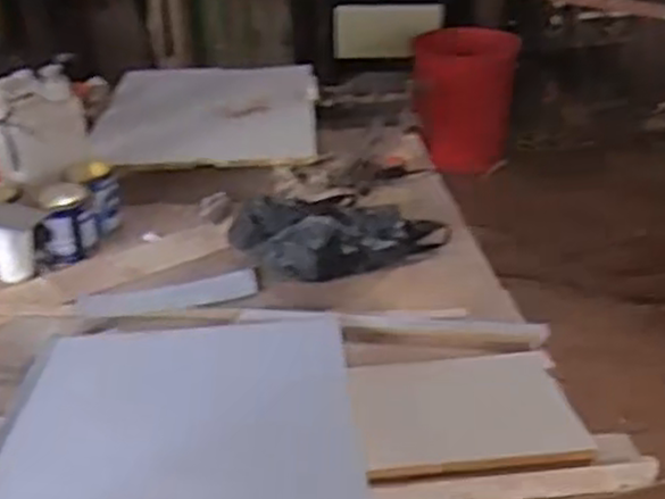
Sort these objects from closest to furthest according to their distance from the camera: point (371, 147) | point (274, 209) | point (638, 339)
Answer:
point (274, 209) → point (371, 147) → point (638, 339)

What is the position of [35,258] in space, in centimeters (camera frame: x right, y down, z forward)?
(-57.8, 1.8, 164.3)

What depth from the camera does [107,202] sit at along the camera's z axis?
1.749 metres

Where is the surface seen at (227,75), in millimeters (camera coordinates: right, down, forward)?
(-304, -506, 2440)

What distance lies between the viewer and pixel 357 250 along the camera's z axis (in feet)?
4.971

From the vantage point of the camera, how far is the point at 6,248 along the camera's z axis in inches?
61.70

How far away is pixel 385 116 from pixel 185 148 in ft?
1.911

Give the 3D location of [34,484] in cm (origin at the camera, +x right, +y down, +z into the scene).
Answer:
(-36.7, 29.0, 104.4)

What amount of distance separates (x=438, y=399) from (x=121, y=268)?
2.393 ft

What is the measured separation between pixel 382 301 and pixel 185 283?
36.5 centimetres

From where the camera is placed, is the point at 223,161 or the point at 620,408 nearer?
the point at 223,161

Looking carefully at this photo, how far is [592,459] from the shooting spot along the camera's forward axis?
3.570 ft

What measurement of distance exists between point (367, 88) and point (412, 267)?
0.880 metres

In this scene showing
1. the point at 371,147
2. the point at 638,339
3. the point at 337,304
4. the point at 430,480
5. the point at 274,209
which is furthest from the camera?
the point at 638,339

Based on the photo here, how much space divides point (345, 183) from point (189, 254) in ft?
1.478

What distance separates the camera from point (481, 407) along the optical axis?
1.182 m

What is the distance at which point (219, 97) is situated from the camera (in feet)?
7.491

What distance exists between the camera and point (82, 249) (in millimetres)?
1680

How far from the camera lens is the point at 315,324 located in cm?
141.4

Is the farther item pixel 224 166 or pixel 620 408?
pixel 620 408

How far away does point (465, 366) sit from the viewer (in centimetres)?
131.7

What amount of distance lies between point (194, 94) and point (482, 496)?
1.539 metres

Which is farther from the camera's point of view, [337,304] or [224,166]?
[224,166]
